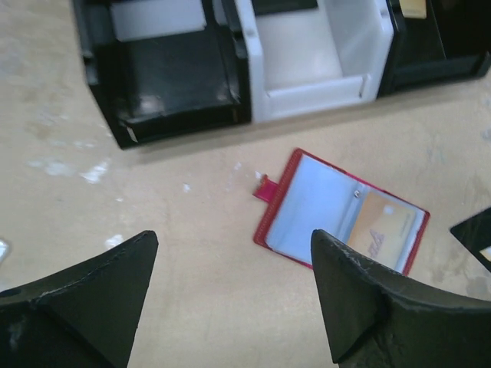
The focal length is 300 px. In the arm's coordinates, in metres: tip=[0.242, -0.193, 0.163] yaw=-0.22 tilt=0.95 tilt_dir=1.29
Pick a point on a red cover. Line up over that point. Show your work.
Red cover: at (273, 207)
Spot straight below the gripper: (227, 229)
Error right in the image ≈ 0.045 m
Error up in the image ≈ 0.021 m
Image right, in the arm's axes = (cos(yaw), sin(yaw)) = (cos(-0.22), sin(-0.22)) = (0.976, -0.218)
Image up, in the arm's axes = (-sin(yaw), cos(yaw)) = (0.218, 0.976)
Move = error right · image right + error up · image up = 0.045 · (0.976, -0.218) + 0.021 · (0.218, 0.976) = (0.048, 0.011) m
New position = tip + move = (0.242, -0.193) + (0.048, 0.011) = (0.290, -0.182) m
Distance to move = √(0.048² + 0.011²) = 0.049 m
Lined up to begin with (within 0.02 m)? 0.049 ≥ 0.02, so no
